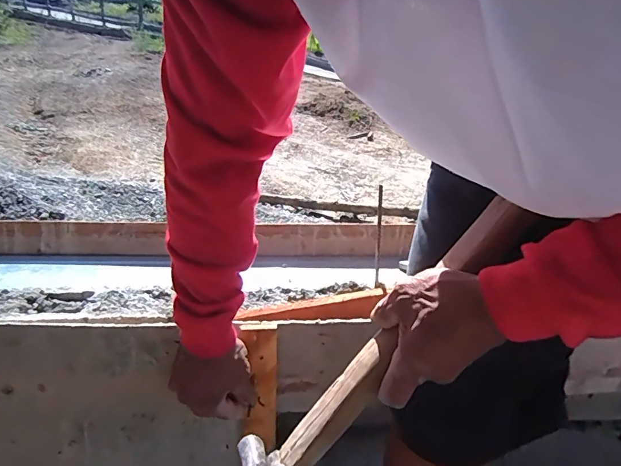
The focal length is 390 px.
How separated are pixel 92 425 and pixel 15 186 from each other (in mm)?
1300

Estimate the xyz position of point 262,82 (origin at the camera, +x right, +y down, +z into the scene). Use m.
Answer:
(-0.032, -0.099, 0.246)

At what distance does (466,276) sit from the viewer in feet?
1.025

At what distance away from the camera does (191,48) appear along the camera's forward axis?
0.257 meters

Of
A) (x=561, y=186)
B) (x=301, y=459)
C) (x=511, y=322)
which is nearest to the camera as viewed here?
(x=561, y=186)

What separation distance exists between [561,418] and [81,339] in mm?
538

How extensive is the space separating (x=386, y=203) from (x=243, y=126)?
1942mm

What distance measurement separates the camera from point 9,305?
556mm

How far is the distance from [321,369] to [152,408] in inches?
8.53

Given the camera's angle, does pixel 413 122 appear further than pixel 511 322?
No

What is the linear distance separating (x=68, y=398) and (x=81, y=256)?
1.218ft

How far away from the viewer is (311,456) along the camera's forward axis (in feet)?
1.127

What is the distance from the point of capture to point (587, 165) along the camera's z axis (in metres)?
0.188

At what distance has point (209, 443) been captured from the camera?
0.530 meters

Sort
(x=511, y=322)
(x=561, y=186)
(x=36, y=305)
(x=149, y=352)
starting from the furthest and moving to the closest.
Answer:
1. (x=36, y=305)
2. (x=149, y=352)
3. (x=511, y=322)
4. (x=561, y=186)

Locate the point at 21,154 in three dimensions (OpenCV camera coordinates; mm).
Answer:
(-1745, -476, 2153)

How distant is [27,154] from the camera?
2170 mm

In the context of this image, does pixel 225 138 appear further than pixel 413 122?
Yes

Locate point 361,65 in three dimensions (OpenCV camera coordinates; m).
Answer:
(0.029, -0.100, 0.229)

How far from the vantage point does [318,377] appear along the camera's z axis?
1.738ft

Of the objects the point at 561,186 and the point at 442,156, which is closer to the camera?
the point at 561,186

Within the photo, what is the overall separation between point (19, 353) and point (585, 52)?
0.567m

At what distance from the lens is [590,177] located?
194 mm
